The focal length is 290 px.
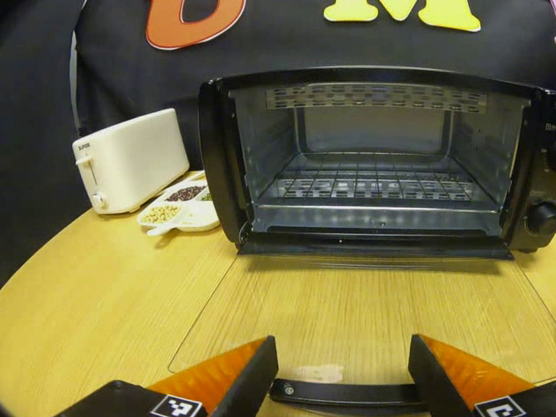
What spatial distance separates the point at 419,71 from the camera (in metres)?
0.170

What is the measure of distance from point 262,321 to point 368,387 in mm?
108

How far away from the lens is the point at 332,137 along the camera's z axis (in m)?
0.469

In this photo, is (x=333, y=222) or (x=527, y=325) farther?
(x=333, y=222)

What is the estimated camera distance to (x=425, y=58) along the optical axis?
43.9 centimetres

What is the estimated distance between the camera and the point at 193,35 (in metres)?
0.516

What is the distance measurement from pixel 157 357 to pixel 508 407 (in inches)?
9.21

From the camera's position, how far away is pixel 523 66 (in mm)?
355

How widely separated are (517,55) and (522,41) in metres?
0.049

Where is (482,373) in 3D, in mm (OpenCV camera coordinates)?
(79, 78, 73)

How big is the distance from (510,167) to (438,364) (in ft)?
0.694

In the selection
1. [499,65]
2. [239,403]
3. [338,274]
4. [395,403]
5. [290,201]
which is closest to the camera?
[239,403]

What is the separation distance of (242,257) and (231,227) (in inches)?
1.75

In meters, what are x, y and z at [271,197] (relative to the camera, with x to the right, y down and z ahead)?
(-0.008, -0.014, 0.312)

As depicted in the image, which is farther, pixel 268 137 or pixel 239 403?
pixel 268 137

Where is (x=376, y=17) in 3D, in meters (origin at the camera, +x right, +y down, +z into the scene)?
(0.168, -0.462, 0.432)

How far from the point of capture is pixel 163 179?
0.506 m

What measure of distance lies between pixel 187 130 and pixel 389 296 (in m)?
0.586

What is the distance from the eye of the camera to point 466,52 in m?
0.398

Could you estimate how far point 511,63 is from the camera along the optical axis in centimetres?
36.5

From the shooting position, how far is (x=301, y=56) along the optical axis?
0.506m

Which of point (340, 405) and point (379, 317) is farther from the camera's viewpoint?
point (379, 317)

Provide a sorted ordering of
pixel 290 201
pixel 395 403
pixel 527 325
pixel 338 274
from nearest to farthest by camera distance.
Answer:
pixel 395 403 < pixel 527 325 < pixel 338 274 < pixel 290 201
